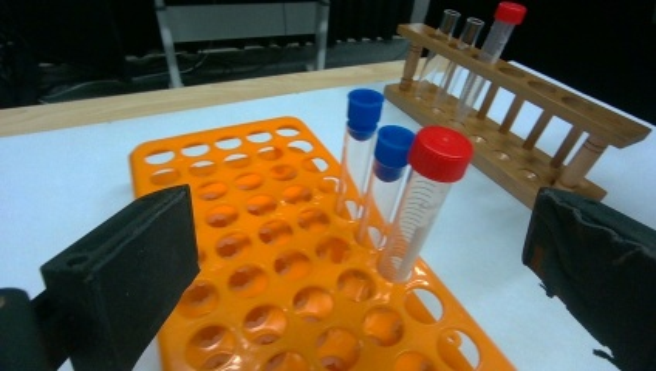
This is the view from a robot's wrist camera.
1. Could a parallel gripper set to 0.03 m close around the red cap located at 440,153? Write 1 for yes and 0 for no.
1
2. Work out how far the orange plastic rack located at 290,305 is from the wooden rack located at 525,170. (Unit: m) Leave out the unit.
0.259
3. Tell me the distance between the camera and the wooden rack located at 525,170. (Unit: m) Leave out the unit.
0.303
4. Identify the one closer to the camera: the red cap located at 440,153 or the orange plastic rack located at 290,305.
red cap
